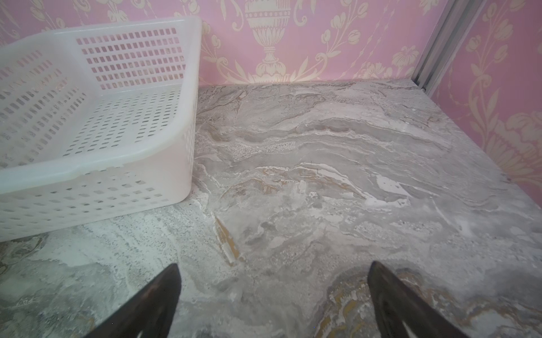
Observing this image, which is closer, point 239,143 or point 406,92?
point 239,143

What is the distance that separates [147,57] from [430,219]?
0.497 m

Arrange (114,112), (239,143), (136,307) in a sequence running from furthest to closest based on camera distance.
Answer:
(114,112), (239,143), (136,307)

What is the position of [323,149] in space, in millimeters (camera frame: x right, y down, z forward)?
(69, -19, 258)

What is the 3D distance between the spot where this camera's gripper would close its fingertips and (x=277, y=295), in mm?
74

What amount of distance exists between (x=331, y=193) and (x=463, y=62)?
1.181ft

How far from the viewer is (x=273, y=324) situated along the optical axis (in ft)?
0.458

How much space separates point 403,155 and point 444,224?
92 mm

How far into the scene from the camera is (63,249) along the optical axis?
0.181 m

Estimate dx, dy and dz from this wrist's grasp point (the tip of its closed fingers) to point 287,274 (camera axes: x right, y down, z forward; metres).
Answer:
(0.014, 0.037, 0.067)

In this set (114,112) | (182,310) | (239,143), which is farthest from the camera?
(114,112)

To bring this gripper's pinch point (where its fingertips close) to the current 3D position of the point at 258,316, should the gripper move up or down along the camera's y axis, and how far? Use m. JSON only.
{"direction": "down", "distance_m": 0.056}

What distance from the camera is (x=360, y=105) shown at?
32.4 cm

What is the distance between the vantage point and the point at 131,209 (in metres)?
0.189

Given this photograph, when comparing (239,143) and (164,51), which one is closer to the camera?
(239,143)

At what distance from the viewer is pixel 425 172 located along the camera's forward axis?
0.228 metres

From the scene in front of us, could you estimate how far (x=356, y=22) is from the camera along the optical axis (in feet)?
1.144

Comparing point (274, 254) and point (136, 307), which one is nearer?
point (136, 307)

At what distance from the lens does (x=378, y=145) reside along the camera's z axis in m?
0.259

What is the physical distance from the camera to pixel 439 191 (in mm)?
210

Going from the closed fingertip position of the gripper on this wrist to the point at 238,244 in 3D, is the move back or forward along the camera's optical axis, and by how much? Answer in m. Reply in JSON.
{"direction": "forward", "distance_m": 0.083}

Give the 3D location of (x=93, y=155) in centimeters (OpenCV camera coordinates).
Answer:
(-10.8, -0.5, 11.4)

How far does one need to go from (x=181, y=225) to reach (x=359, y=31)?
0.423 metres

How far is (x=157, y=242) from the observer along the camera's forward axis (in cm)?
18.0

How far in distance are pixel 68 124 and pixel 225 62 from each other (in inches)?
11.23

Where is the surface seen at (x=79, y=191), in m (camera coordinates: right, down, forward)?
(-0.146, 0.019, 0.143)

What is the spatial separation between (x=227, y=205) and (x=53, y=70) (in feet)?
1.198
